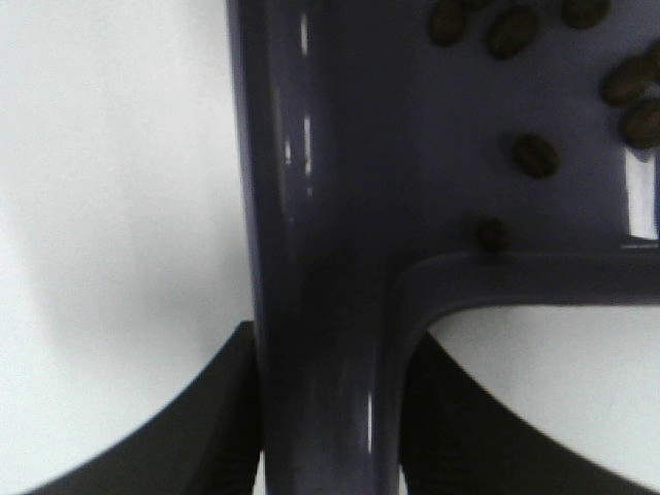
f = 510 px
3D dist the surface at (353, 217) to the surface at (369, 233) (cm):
0.5
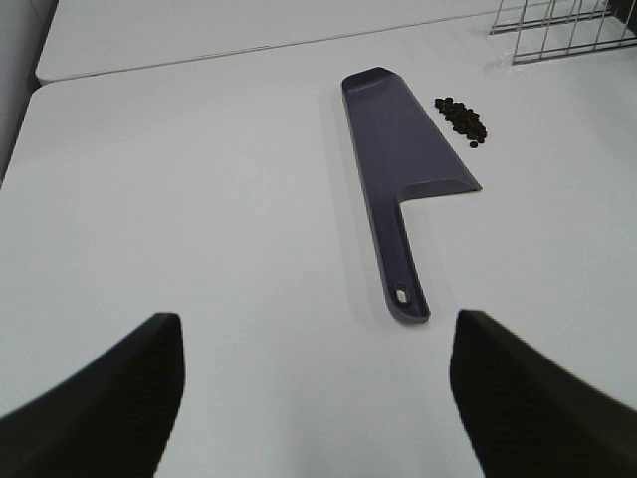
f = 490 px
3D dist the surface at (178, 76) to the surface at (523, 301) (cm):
51.8
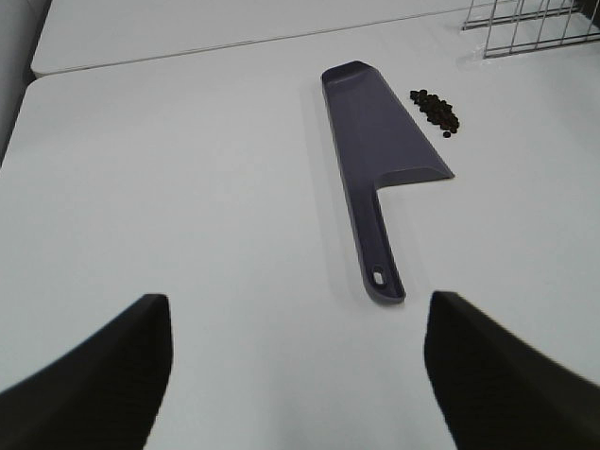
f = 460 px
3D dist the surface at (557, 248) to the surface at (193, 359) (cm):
33.8
